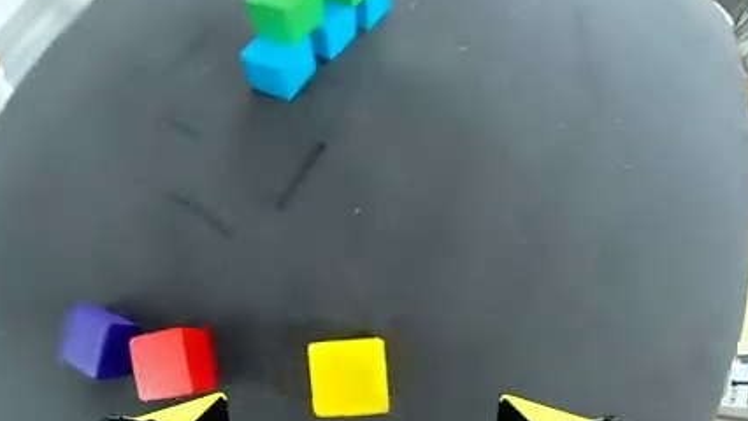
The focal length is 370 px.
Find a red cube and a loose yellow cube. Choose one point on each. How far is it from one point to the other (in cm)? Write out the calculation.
Red cube: at (172, 360), depth: about 14.2 cm
Loose yellow cube: at (348, 376), depth: about 14.0 cm
Difference across the image: about 7.6 cm
Depth difference = 14.2 - 14.0 = 0.2 cm
Total distance = sqrt(difference across the image^2 + depth difference^2) = sqrt(7.6^2 + 0.2^2) = 7.6 cm
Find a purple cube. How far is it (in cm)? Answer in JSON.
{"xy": [100, 339], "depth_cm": 14.3}
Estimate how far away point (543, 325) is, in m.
0.17
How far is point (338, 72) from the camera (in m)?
0.20
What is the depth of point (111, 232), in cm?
18.4
